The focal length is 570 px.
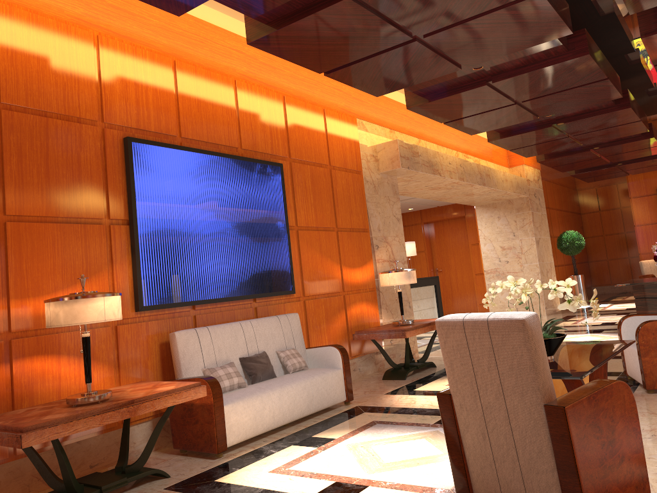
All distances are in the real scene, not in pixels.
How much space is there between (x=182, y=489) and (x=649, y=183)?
629 inches

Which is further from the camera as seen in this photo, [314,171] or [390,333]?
[314,171]

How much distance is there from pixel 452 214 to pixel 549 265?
3.02 m

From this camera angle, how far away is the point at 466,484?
2.84 m

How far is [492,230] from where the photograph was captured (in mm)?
13593

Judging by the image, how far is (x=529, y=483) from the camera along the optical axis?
2555 mm

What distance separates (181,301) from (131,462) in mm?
1314

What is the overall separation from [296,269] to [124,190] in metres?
2.26

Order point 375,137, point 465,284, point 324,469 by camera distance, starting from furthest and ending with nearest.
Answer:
point 465,284 → point 375,137 → point 324,469

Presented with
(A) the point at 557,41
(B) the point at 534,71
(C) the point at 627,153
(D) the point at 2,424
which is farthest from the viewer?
(C) the point at 627,153

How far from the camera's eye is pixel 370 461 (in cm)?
375

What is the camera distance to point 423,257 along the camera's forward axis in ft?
52.8

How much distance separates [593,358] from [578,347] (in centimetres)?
57

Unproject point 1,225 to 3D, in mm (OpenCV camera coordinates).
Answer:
(-2237, 13, 3891)

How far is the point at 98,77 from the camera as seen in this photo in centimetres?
469

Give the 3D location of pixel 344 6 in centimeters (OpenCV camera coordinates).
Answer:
(12, -167, 437)

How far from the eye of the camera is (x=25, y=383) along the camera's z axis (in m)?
3.84

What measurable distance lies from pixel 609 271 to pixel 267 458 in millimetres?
17171

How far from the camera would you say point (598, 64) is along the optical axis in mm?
6346

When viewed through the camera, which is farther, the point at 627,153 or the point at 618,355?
the point at 627,153

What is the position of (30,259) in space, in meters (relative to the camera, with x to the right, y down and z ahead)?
(-2.09, 0.25, 3.99)

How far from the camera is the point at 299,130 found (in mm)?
6803

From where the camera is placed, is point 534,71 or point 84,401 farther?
point 534,71
